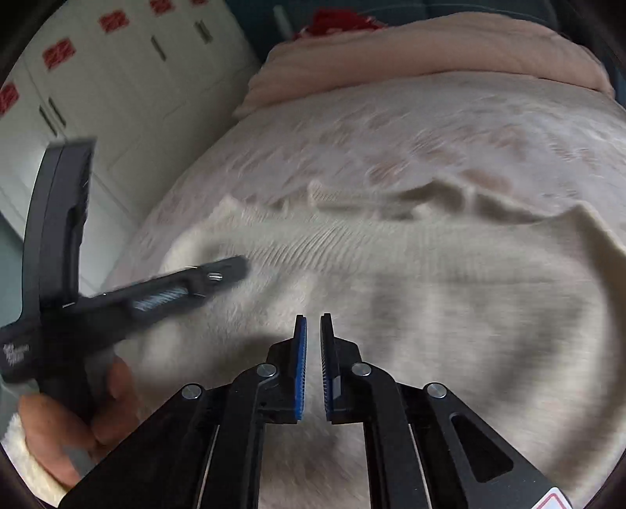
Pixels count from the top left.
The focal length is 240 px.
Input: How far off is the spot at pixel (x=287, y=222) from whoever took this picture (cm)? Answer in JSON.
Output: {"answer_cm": 26.0}
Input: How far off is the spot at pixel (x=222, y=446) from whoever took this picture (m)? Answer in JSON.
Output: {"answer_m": 0.044}
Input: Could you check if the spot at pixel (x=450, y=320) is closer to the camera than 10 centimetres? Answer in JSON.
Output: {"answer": false}
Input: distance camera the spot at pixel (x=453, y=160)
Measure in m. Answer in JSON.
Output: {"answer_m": 0.227}
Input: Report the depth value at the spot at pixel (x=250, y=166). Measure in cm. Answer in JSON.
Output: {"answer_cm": 42.8}
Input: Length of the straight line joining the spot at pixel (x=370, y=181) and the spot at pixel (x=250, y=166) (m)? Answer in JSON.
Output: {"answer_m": 0.270}
